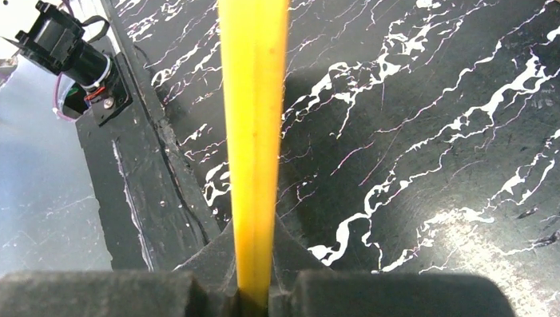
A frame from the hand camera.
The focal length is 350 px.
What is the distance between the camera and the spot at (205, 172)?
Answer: ~41 centimetres
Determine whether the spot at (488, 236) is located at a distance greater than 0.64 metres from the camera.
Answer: No
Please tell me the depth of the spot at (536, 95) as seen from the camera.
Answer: ~30 centimetres
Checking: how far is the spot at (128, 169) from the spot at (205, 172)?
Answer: ~13 centimetres
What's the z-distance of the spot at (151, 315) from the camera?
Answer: ~3 centimetres
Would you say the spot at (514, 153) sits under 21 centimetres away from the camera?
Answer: No
